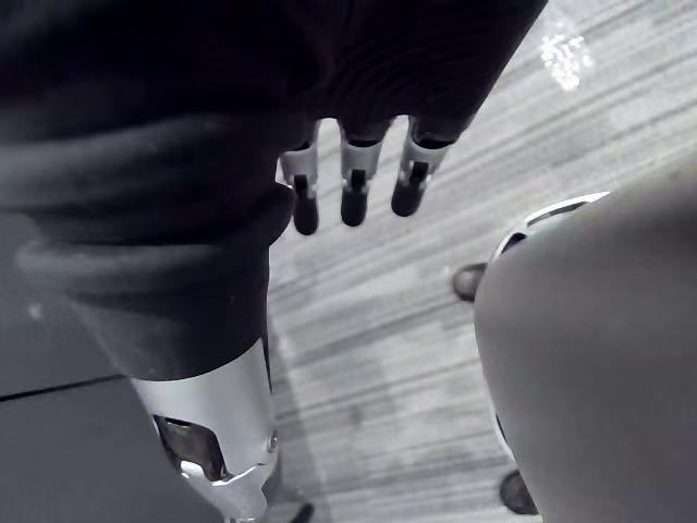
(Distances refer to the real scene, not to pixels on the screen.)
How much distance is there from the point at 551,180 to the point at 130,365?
626 mm

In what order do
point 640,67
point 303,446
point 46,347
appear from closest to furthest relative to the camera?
point 46,347 → point 640,67 → point 303,446

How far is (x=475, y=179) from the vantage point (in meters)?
0.576

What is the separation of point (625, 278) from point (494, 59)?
90 millimetres

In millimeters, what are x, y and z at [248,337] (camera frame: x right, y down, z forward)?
(-19, 13, 68)

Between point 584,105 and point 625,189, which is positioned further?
point 584,105

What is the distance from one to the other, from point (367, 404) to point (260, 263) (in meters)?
0.623

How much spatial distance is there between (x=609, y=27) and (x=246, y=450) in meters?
0.753

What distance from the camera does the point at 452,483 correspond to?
0.565 metres

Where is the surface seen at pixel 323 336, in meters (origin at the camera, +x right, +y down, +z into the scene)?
(-0.031, 0.129, 0.671)

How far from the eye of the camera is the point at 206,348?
0.204ft

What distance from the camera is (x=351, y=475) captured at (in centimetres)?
63.1

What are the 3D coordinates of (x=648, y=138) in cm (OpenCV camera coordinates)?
(45.9, -19.8, 48.5)

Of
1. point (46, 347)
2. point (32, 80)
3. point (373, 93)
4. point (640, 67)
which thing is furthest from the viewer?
point (640, 67)

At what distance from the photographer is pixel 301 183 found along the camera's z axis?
14.8 cm

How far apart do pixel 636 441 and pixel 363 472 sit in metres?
0.604

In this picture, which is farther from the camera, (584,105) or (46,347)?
(584,105)

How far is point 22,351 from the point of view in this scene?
317mm

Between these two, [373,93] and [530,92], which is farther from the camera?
[530,92]

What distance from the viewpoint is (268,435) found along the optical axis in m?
0.085

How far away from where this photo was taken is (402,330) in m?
0.611

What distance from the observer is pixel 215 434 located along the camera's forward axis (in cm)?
7.2

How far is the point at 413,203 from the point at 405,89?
0.094m
